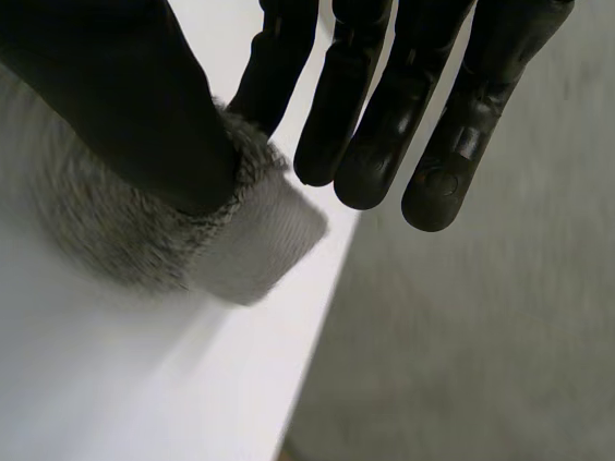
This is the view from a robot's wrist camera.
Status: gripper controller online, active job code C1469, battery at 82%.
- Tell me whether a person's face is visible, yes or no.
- No, there is no face in view.
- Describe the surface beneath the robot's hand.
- It is a smooth, plain white surface with a straight edge, like a tabletop.
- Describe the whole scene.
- A black robotic hand reaches in from the top of the view, next to a fuzzy grey object with a smoother, flat grey end. The object is over a white surface, and a plain grey floor is visible past the edge. Parts of the picture are blurred.
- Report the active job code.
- C1469
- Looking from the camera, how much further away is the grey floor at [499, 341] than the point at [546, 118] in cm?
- Approximately 21.4 cm
